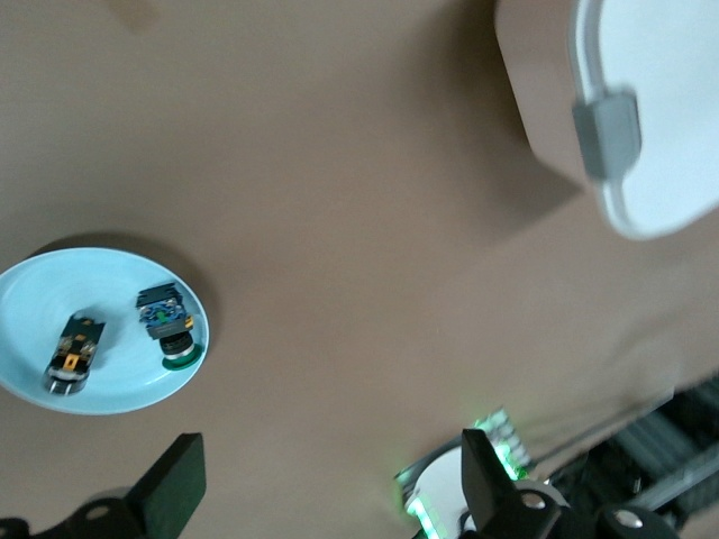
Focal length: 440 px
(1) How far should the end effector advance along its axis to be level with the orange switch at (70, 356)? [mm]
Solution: 212
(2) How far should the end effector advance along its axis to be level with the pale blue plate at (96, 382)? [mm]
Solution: 269
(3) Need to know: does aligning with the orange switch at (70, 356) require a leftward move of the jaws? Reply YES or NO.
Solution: YES
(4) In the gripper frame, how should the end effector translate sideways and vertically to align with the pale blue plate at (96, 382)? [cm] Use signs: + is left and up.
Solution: [26.1, -7.1]
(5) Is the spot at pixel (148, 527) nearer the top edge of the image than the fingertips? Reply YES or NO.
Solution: NO
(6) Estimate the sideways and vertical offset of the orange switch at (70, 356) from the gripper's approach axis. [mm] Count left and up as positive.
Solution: [247, -28]
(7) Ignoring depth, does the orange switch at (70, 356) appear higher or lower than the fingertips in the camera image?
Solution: higher
